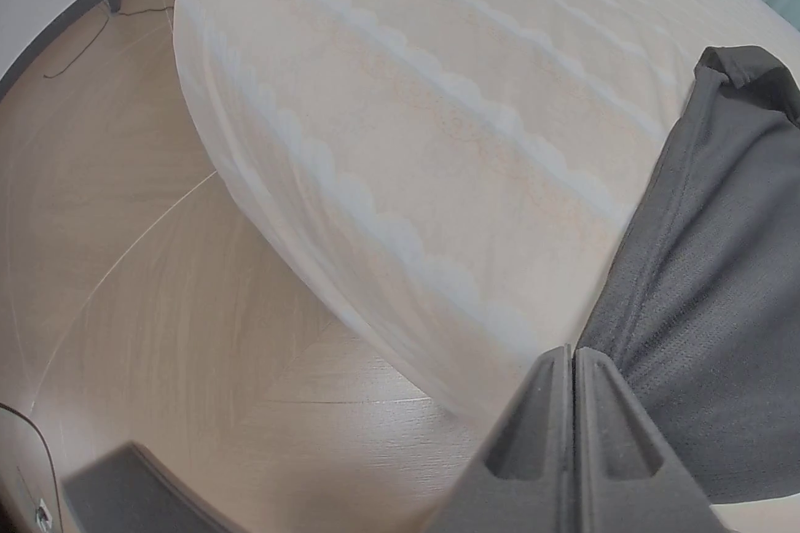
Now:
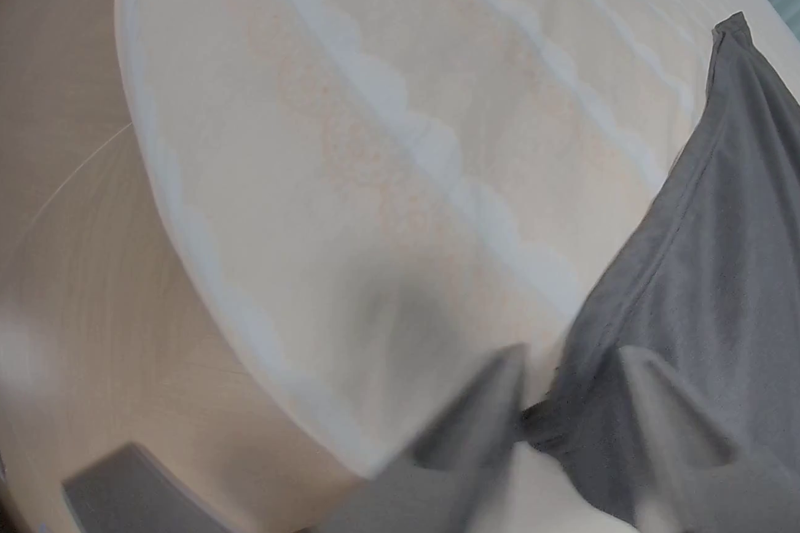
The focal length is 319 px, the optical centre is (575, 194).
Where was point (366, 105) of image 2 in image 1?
[457, 100]
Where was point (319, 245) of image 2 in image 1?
[446, 176]
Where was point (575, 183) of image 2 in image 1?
[597, 134]
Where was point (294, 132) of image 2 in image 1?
[416, 118]
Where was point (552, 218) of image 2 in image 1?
[586, 154]
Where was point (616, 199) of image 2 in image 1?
[627, 142]
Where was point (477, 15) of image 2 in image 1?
[508, 42]
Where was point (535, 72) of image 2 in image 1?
[555, 71]
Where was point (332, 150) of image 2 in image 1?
[443, 125]
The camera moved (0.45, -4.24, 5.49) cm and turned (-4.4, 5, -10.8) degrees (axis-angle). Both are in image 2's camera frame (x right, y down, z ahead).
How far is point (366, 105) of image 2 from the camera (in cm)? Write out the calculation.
Same point in image 1: (457, 100)
Lens distortion: too large to triangulate
Depth ≈ 8.8 cm
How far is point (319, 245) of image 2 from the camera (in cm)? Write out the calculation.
Same point in image 1: (446, 176)
Lens distortion: too large to triangulate
Depth ≈ 7.0 cm
